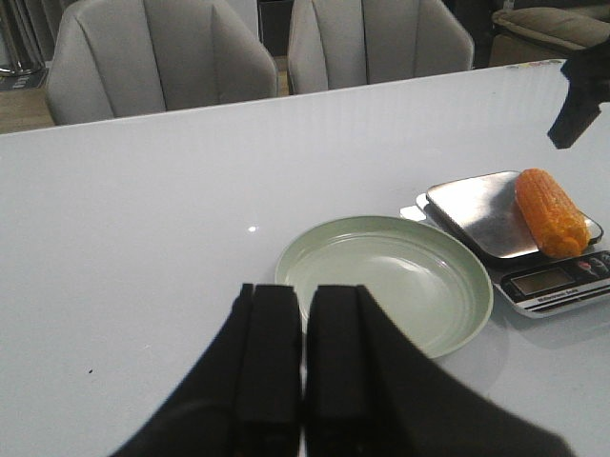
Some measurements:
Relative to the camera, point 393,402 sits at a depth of 7 centimetres.
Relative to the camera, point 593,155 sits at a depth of 69 centimetres.
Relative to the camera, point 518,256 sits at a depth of 44 centimetres.
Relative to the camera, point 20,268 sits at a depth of 51 centimetres.
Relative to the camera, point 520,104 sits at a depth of 86 centimetres.
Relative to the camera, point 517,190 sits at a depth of 51 centimetres.
